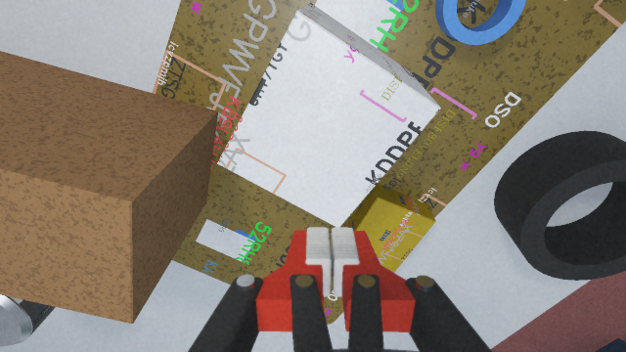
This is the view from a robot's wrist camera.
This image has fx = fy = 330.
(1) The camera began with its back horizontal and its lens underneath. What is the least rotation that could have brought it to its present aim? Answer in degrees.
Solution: 30
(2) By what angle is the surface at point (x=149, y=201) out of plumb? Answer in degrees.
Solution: 0
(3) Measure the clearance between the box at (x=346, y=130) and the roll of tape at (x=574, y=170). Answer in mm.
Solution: 118
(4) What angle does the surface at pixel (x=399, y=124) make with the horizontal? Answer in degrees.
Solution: 0
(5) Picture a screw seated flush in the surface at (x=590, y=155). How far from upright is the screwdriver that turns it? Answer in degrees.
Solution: 90
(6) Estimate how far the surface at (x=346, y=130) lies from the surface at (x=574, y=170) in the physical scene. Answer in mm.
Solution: 166
